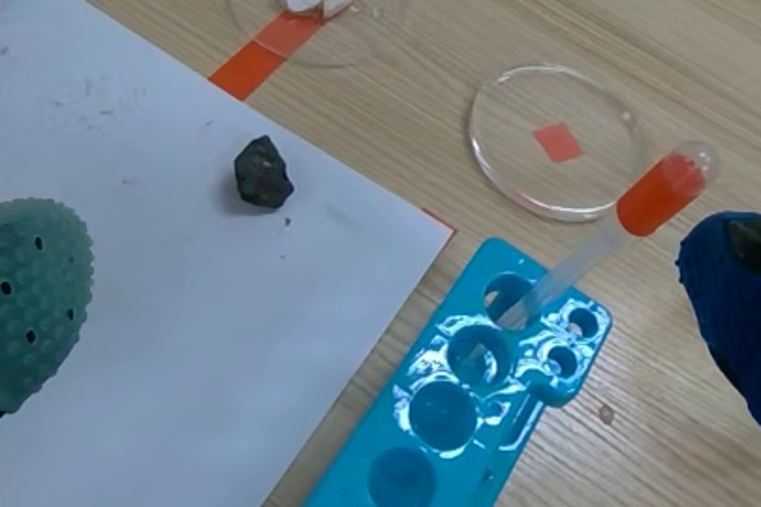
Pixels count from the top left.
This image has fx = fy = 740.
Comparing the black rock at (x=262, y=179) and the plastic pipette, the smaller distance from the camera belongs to the plastic pipette.
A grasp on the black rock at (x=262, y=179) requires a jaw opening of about 2.0 centimeters.
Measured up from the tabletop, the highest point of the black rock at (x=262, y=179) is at 1.8 centimeters.
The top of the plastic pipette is 15.7 centimeters above the tabletop.
